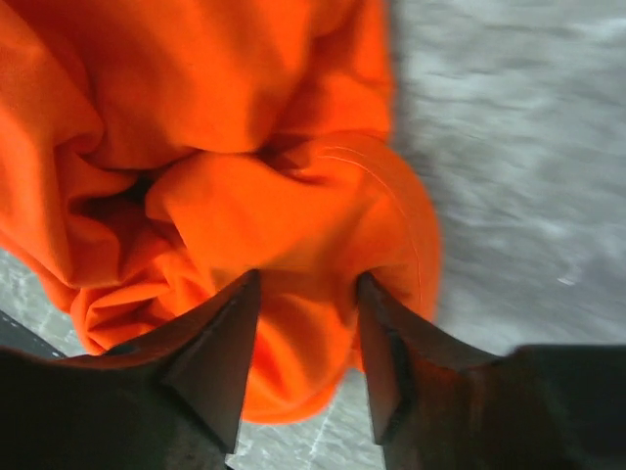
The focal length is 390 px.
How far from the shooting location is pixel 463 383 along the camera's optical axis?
0.043 meters

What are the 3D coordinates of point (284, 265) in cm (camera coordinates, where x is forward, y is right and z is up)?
(13.2, -1.2, -1.1)

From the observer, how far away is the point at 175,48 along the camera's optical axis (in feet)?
0.366

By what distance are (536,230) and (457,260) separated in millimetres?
32

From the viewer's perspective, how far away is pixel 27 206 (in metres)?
0.110

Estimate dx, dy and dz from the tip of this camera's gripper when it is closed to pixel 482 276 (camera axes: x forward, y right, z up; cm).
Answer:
(1.0, 7.3, 0.0)

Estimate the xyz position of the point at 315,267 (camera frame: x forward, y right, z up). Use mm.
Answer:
(131, -2, -12)

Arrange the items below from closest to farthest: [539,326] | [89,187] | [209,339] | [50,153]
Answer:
[209,339] < [50,153] < [89,187] < [539,326]

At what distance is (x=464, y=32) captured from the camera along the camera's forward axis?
126 mm

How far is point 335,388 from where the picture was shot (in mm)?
170

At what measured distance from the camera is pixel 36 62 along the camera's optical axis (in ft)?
0.330

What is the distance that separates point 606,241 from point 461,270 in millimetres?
52

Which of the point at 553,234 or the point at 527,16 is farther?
the point at 553,234

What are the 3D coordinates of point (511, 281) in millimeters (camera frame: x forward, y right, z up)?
(156, 78, -20)

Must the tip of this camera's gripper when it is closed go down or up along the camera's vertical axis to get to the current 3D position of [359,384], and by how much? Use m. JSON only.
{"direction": "down", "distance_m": 0.066}

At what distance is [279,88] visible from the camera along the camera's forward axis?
118 mm

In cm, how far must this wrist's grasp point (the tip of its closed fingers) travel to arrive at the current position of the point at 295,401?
5.3

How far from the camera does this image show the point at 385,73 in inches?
5.15

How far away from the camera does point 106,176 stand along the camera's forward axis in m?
0.133

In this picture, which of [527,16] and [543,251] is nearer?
[527,16]

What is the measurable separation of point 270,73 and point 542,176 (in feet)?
0.328

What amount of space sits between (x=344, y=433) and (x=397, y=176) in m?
0.182

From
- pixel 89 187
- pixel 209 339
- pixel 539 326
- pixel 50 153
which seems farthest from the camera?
pixel 539 326

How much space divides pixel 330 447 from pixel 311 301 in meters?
0.160

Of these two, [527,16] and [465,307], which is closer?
[527,16]

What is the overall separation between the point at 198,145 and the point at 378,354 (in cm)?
8.8

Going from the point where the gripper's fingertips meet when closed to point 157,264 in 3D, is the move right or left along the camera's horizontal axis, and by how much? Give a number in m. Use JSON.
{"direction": "left", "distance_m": 0.063}
